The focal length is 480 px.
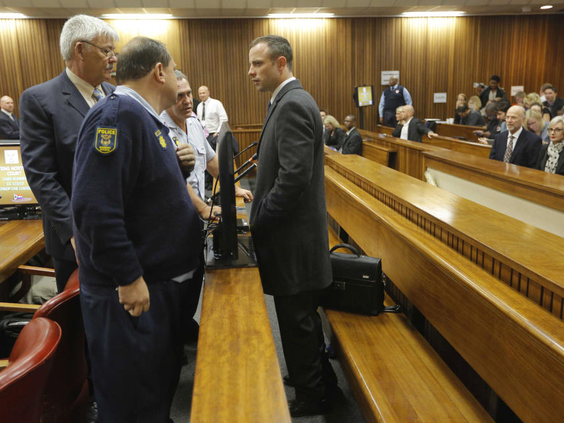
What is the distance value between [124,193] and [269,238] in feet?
2.42

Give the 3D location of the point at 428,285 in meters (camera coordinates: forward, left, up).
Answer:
(2.05, -0.63, -0.32)

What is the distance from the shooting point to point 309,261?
2.05 meters

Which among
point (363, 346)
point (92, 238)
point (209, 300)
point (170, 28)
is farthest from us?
point (170, 28)

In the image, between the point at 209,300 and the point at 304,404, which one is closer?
the point at 209,300

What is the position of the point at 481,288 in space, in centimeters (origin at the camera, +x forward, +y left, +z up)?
(159, -66, -26)

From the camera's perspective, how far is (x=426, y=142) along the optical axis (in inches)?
312

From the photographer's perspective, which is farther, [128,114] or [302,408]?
[302,408]

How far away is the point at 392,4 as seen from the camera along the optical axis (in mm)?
9848

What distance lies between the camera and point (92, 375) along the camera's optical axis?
161 cm

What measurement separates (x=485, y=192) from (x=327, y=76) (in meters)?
7.81

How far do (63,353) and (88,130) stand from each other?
2.81 feet

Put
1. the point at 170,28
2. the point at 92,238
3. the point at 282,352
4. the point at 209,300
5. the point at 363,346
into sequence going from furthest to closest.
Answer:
the point at 170,28 > the point at 282,352 > the point at 363,346 > the point at 209,300 > the point at 92,238

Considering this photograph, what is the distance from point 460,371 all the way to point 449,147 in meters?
5.33

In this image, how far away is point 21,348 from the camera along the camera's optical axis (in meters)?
1.43

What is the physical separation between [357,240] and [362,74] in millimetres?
8983

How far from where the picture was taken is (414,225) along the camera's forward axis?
7.82 feet

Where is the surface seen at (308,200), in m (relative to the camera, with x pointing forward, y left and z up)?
(2.02, -0.11, 0.05)

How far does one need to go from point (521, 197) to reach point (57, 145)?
3.06 metres

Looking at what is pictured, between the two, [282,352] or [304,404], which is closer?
[304,404]

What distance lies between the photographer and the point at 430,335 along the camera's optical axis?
2461mm

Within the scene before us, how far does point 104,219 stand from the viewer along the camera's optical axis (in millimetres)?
1362

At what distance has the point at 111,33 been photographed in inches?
81.2
